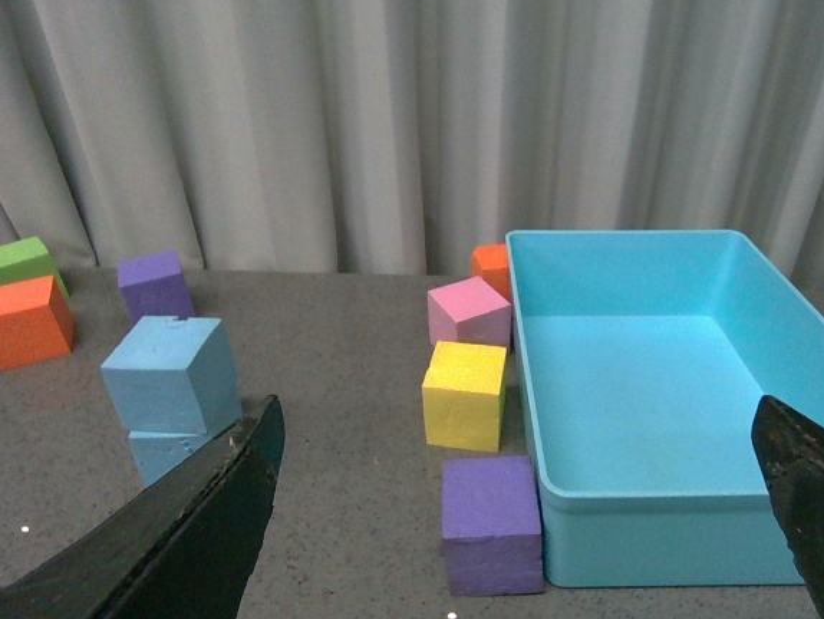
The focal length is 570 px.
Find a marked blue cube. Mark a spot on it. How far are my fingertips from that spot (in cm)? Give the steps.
Where the fingertips would meet: at (504, 411), depth ≈ 10.0 cm
Marked blue cube: at (170, 372), depth ≈ 37.4 cm
Forward = object depth - fingertip depth = 37.4 - 10.0 = 27.4 cm
Right of the fingertips ≈ -19.9 cm
Down from the fingertips ≈ 3.7 cm
Straight-line distance = sqrt(forward^2 + right^2 + down^2) = sqrt(27.4^2 + (-19.9)^2 + 3.7^2) = 34.1 cm
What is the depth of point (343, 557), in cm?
37.9
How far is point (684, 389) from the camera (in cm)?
52.1
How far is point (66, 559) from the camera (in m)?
0.063
